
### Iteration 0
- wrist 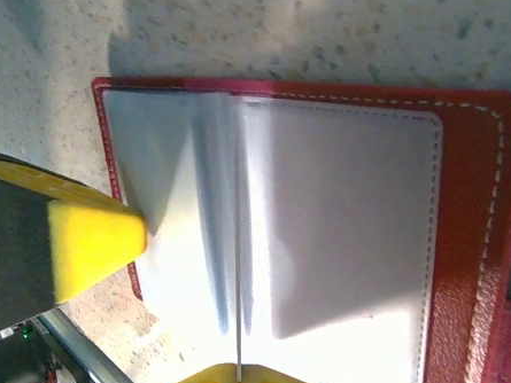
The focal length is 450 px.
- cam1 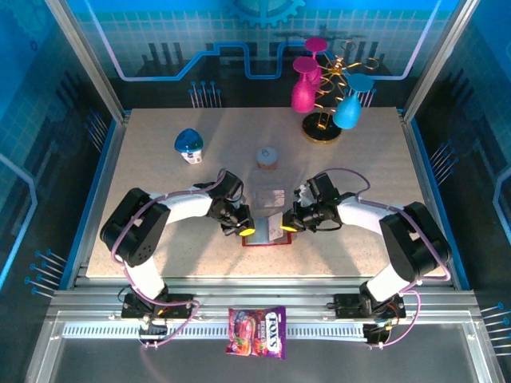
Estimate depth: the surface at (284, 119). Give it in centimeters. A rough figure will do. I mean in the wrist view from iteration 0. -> Approximately 11 cm.

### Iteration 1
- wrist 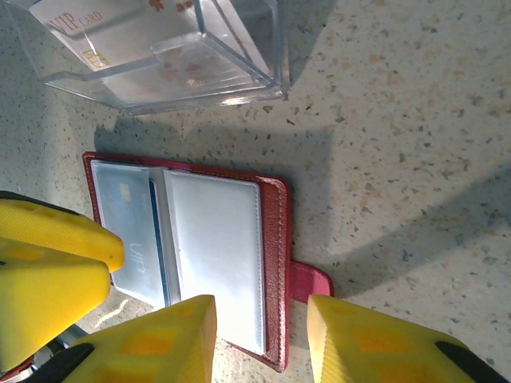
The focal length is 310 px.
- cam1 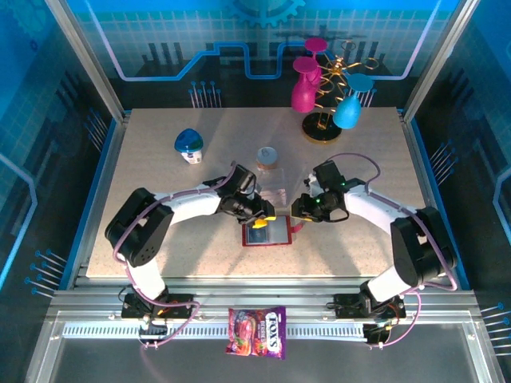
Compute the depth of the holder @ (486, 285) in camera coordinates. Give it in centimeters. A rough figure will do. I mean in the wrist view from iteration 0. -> Roughly 9 cm.
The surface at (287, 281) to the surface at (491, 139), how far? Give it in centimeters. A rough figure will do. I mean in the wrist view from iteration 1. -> Somewhere around 9 cm.
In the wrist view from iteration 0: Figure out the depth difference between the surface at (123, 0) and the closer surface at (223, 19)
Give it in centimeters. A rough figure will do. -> 3 cm farther.
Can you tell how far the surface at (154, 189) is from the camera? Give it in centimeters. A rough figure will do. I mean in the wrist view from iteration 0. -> That's 16 cm.
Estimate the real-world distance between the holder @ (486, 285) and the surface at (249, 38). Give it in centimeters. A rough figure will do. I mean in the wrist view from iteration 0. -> That's roughly 8 cm.
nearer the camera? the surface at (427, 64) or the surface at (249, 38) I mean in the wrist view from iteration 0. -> The surface at (427, 64) is nearer the lens.
